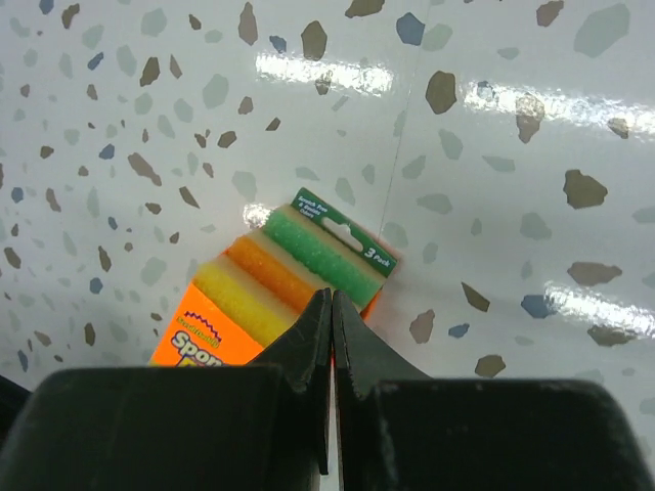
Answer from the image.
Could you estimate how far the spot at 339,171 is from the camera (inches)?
roughly 8.5 inches
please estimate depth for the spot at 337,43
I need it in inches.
roughly 7.9 inches
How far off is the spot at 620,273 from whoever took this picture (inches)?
roughly 7.0 inches
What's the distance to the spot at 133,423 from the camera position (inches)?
roughly 1.2 inches
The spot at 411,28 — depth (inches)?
roughly 7.4 inches
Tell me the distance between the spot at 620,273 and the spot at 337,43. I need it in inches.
roughly 6.8 inches
